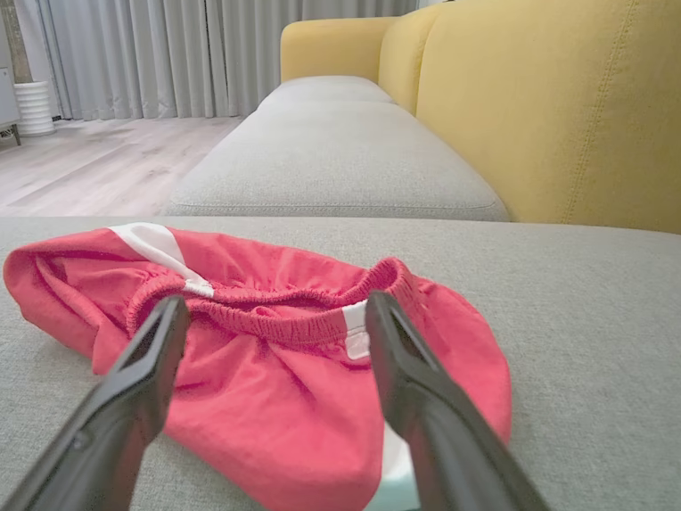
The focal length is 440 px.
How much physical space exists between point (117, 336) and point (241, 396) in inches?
3.24

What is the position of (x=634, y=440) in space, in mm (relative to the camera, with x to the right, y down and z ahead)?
(147, 94, 239)

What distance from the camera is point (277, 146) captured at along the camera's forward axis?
0.886m

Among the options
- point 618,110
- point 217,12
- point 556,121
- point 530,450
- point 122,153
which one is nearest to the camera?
point 530,450

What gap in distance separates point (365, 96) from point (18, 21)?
2.726 meters

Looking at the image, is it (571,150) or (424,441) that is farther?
(571,150)

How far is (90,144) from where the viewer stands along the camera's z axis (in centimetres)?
270.1

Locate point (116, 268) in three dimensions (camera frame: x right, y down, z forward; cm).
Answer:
(-14.0, 0.8, 25.9)

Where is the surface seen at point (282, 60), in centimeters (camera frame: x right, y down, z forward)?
(-37.7, -125.2, 285.0)

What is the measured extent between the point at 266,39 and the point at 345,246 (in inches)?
142.64

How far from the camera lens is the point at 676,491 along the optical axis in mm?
215

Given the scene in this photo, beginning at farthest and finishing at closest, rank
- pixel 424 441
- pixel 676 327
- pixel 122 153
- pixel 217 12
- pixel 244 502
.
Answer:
1. pixel 217 12
2. pixel 122 153
3. pixel 676 327
4. pixel 244 502
5. pixel 424 441

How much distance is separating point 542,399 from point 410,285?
96 millimetres

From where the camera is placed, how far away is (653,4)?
55.8 cm

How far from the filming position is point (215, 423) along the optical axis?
0.638 ft

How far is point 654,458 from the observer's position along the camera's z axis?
0.230 m

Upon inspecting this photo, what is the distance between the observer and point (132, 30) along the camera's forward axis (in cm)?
345.0

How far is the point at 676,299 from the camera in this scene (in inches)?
14.52

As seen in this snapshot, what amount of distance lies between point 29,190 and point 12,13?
1.828 m

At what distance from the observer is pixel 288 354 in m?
0.227

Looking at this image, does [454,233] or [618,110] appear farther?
[618,110]

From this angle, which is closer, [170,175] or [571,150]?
[571,150]

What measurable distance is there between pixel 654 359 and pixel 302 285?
0.223 metres
